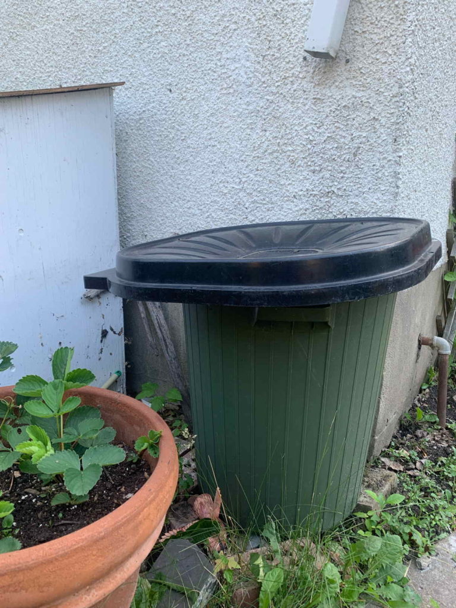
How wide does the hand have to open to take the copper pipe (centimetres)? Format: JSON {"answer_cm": 2.6}
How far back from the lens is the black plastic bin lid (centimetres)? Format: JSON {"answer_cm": 101.2}
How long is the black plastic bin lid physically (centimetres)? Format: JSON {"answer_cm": 59.4}
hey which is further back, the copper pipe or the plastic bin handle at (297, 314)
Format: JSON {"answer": "copper pipe"}
